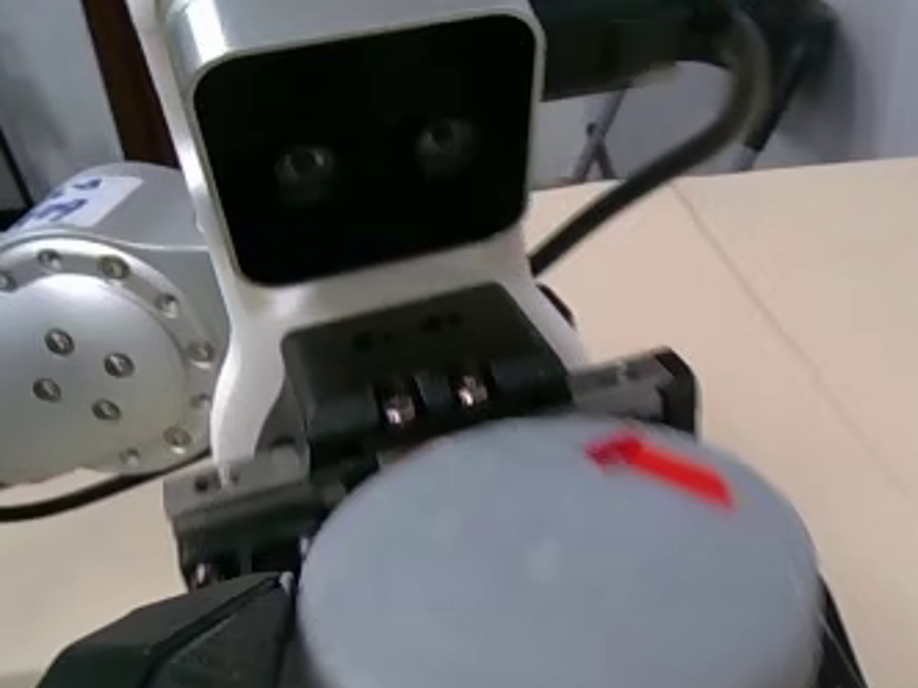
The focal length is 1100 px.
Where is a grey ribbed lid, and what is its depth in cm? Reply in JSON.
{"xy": [540, 603], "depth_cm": 9.3}
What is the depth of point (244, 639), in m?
0.084
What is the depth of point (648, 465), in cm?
11.2
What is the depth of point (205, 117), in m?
0.121
